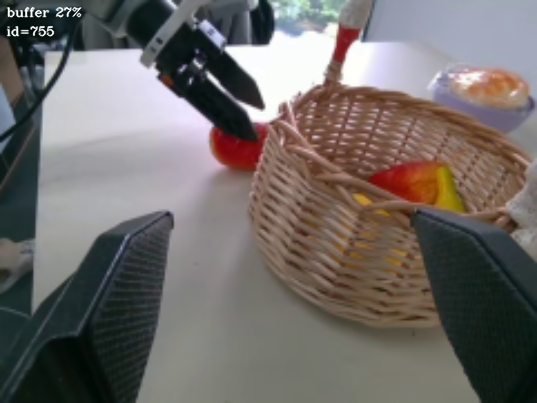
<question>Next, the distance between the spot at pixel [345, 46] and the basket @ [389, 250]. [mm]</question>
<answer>166</answer>
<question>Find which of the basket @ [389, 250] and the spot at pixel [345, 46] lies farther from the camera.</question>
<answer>spot at pixel [345, 46]</answer>
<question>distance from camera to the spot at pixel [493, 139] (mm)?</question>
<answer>286</answer>
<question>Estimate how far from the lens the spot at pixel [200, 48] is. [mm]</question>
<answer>303</answer>
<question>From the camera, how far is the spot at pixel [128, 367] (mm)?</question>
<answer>69</answer>
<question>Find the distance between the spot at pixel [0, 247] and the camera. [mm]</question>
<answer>981</answer>
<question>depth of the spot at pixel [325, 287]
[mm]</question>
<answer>236</answer>
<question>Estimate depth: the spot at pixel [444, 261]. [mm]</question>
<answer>86</answer>
